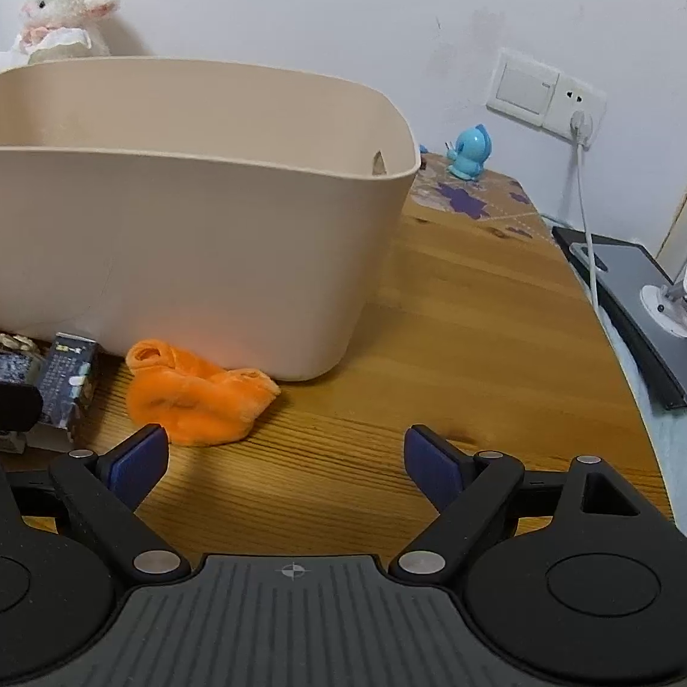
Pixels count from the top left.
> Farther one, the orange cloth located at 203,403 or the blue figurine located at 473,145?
The blue figurine is the more distant one.
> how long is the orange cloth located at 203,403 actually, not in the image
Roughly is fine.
Estimated 5 cm.
